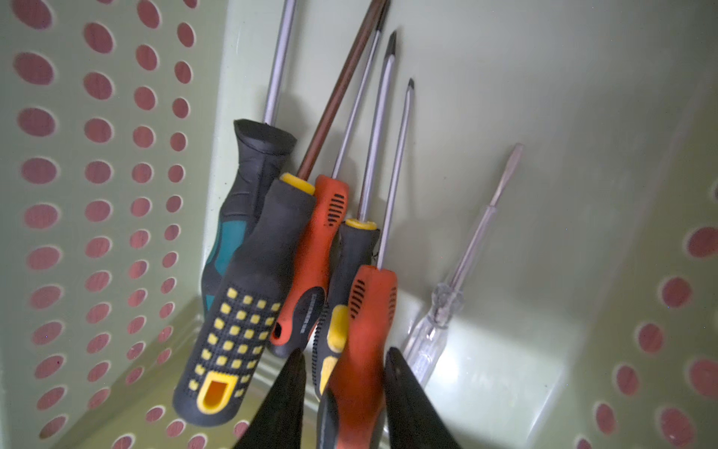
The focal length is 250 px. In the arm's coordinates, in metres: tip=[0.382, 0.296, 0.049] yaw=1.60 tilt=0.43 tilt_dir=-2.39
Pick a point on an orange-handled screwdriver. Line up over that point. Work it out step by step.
Orange-handled screwdriver: pixel (369, 311)
Spot straight below the gripper: (352, 365)
Offset right in the image ≈ 0.007 m
Offset up in the image ≈ 0.021 m
Image right, in the arm's axes = (cos(yaw), sin(yaw)) = (cos(1.60), sin(1.60)) = (-0.029, 1.000)
Image up, in the arm's axes = (-sin(yaw), cos(yaw)) = (-1.000, -0.029)
Move = offset right × image right + offset up × image up = 0.007 × (-0.029, 1.000) + 0.021 × (-1.000, -0.029) = (-0.021, 0.006) m
New position = tip + move = (0.382, 0.296) + (-0.021, 0.006) = (0.361, 0.302) m
Distance to move = √((-0.021)² + 0.006²) = 0.022 m
Lined up before the move (within 0.02 m)? 0.022 ≥ 0.02, so no
